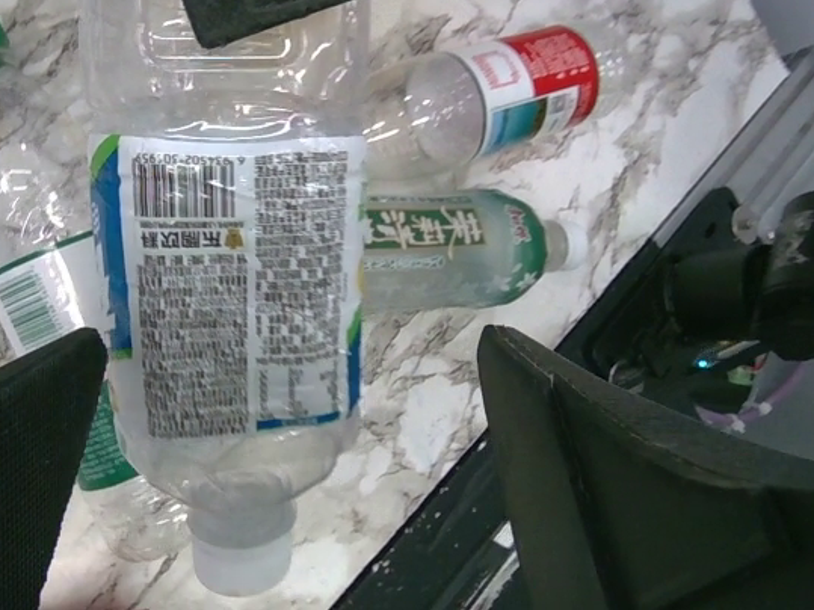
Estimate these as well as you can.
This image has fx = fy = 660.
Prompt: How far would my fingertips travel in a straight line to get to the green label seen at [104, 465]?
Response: Approx. 0.130 m

